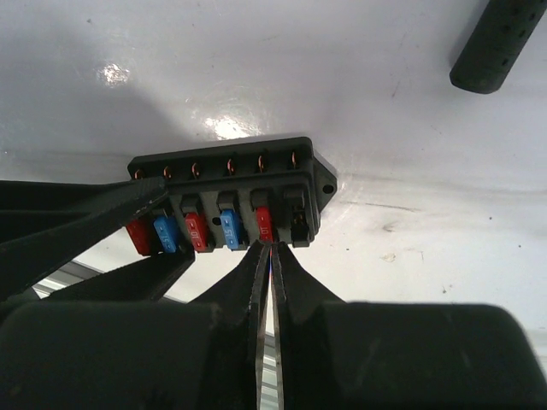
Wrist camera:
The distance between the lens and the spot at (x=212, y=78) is 0.147 meters.
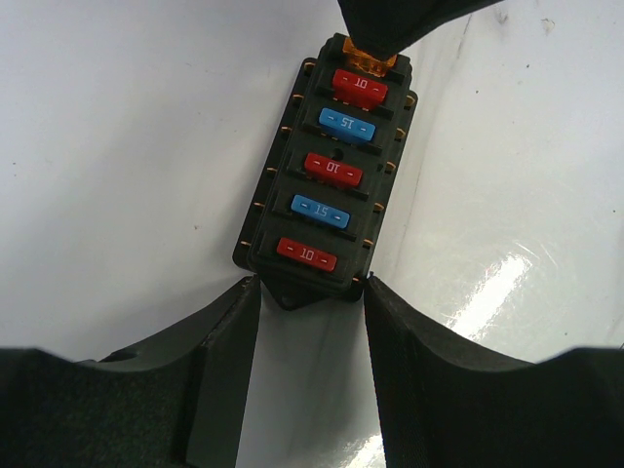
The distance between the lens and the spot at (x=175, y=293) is 0.150 meters.
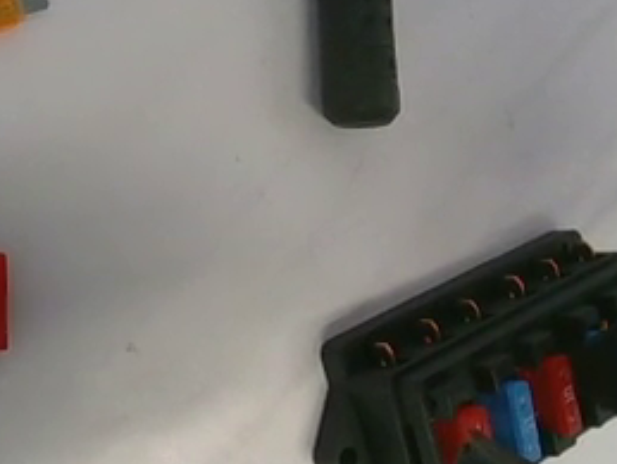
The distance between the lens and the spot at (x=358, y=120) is 0.220 meters.
